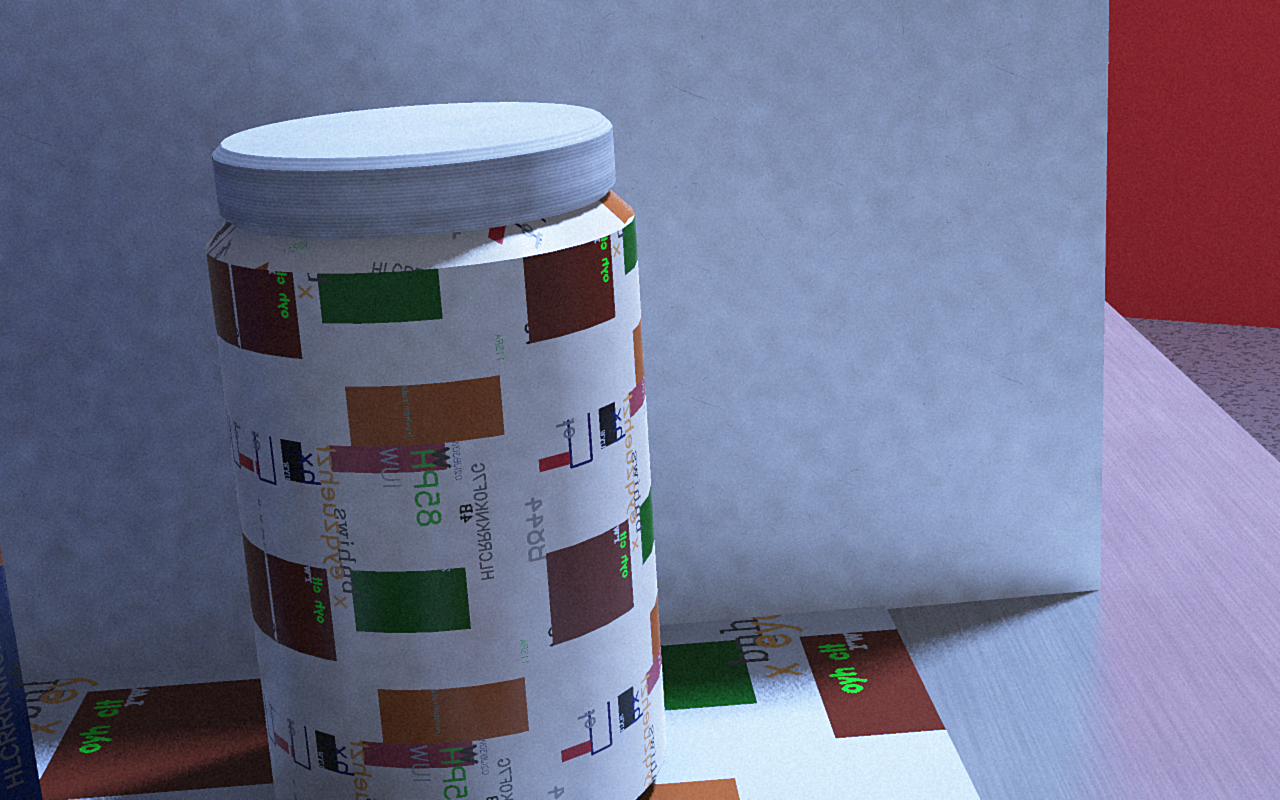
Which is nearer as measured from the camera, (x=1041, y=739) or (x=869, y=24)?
(x=1041, y=739)

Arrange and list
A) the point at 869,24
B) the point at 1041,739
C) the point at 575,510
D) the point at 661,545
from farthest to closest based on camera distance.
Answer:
the point at 661,545 → the point at 869,24 → the point at 1041,739 → the point at 575,510

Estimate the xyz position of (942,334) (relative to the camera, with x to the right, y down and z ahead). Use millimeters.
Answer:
(77, -17, 460)

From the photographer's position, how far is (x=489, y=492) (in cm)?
33.6

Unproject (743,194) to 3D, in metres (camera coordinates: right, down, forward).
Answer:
(0.026, -0.051, 0.445)

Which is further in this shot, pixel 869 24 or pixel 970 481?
pixel 970 481

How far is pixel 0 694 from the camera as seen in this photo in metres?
0.350

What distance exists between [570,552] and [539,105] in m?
0.098

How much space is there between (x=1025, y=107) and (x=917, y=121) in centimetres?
2.7

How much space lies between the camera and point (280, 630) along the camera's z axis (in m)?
0.357

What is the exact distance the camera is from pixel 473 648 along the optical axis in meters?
0.344

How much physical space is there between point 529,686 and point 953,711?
119mm

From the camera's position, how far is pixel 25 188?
1.407ft

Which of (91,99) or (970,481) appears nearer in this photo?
(91,99)

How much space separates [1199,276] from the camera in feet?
10.654

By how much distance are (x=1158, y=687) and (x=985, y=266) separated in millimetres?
112

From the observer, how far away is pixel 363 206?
12.71 inches

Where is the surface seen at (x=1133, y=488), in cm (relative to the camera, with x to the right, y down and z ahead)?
(15.3, 2.7, 55.8)

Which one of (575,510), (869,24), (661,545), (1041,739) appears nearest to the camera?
(575,510)

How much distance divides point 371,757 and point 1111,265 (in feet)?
10.265

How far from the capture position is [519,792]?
13.94 inches

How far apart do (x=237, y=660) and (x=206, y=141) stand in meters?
0.134

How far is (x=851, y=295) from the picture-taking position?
45.5cm
